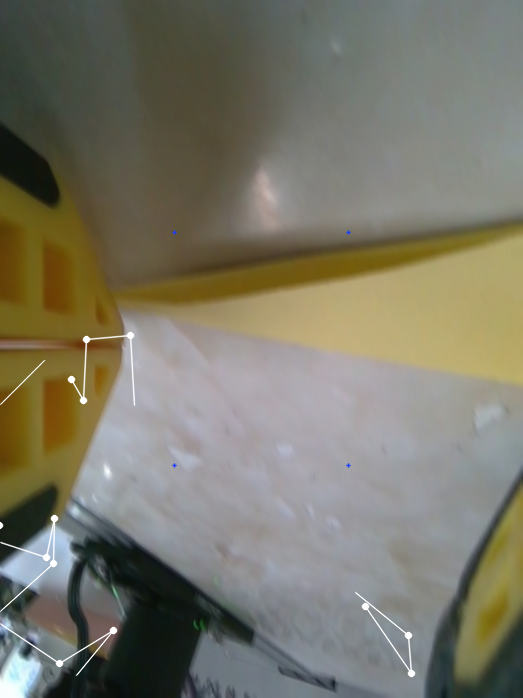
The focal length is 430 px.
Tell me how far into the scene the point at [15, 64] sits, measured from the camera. 2.5 inches
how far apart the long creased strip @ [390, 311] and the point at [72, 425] 2.2 inches
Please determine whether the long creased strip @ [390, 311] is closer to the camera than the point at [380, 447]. yes
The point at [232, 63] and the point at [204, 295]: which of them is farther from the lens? the point at [204, 295]
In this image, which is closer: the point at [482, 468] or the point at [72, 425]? the point at [72, 425]
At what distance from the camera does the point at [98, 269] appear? 3.1 inches
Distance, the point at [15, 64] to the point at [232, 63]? 1.4 inches
